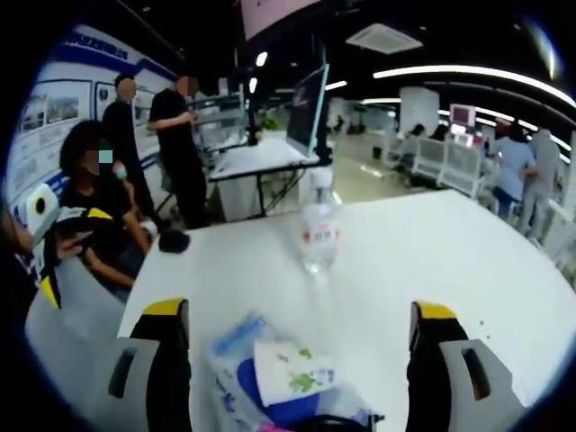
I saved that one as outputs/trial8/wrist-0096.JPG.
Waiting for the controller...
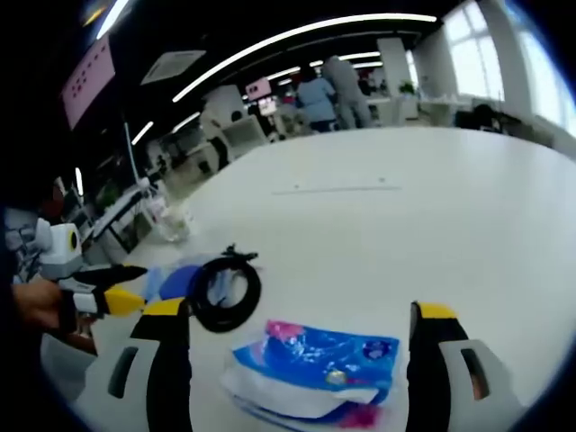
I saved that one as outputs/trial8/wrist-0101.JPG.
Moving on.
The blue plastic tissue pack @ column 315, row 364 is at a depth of 5 inches.
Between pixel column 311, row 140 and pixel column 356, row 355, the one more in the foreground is pixel column 356, row 355.
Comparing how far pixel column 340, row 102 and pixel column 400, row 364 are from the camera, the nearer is pixel column 400, row 364.
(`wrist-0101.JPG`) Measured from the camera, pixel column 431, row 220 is 9 inches away.
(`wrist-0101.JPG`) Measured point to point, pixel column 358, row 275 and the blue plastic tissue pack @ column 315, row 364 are 5 inches apart.
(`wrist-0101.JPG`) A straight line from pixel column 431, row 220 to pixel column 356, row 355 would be 9 inches long.
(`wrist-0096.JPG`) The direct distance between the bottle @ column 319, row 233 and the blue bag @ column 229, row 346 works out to 8 inches.
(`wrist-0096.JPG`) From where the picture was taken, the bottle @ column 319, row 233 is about 11 inches away.
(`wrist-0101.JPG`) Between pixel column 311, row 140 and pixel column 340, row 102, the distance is 69 inches.
